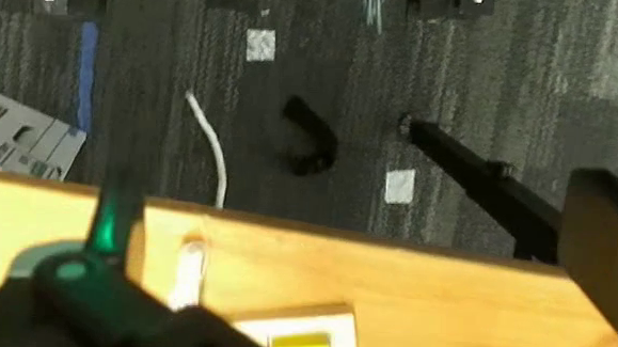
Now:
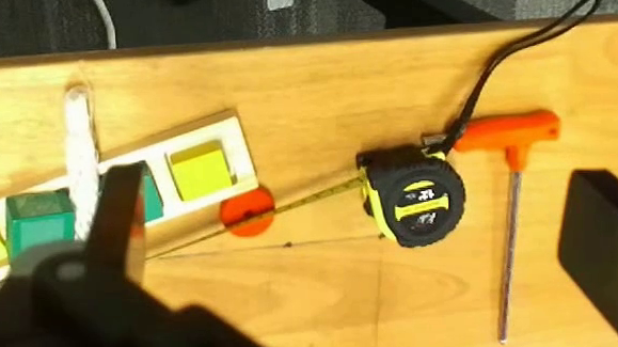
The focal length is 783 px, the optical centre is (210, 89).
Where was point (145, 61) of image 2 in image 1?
[271, 232]
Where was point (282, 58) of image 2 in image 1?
[413, 265]
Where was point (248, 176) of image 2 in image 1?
out of view
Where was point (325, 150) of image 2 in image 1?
out of view
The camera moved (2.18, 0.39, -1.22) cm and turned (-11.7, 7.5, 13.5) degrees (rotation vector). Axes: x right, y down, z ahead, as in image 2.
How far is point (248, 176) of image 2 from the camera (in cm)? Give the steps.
Same point in image 1: out of view, so can't triangulate
Depth ≈ 50.7 cm
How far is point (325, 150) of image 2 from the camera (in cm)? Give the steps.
Same point in image 1: out of view, so can't triangulate
Depth ≈ 52.1 cm
